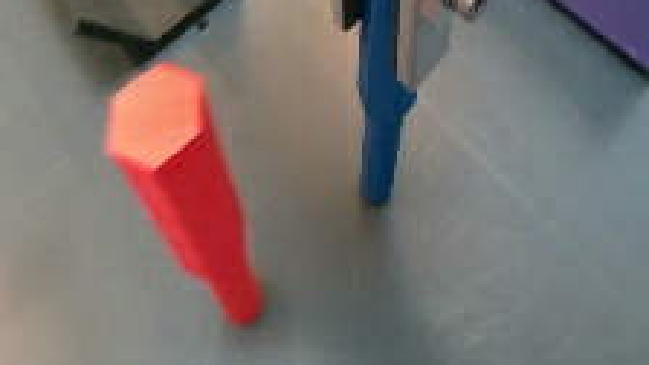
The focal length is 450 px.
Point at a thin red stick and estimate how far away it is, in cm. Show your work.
Pixel: (186, 192)
Edges: (145, 210), (233, 184)
Apparent size = √((233 − 145)² + (210 − 184)²) = 92 px
Physical size ≈ 2.3 cm
Depth = focal length × physical size ÷ apparent size = 450 × 2.3 ÷ 92 = 11.2 cm
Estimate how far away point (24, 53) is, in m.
0.235
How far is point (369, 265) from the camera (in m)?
0.191
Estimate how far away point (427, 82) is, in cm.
23.4
